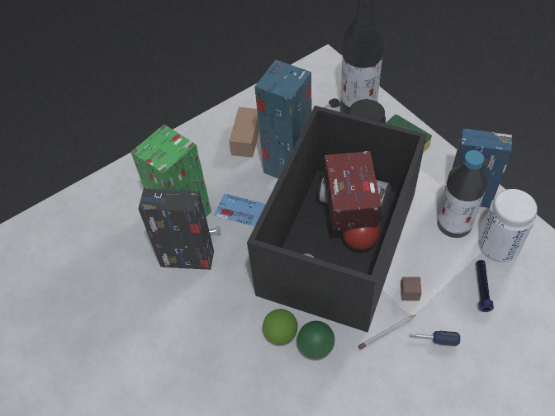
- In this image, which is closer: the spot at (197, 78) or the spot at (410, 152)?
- Of the spot at (197, 78) and the spot at (410, 152), nearest the camera position is the spot at (410, 152).
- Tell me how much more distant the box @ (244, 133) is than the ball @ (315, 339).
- Depth-wise, the box @ (244, 133) exceeds the ball @ (315, 339) by 0.273 m.
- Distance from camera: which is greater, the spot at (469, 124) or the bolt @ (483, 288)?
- Seen from the camera, of the spot at (469, 124) and the bolt @ (483, 288) the further one is the spot at (469, 124).
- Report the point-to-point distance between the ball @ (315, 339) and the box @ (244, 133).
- Taking depth into account, the ball @ (315, 339) and the box @ (244, 133) are 0.459 m apart.
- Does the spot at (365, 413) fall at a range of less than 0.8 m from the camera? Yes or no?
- no
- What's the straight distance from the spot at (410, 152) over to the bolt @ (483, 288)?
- A straight line from the spot at (410, 152) to the bolt @ (483, 288) would be 0.262 m long.
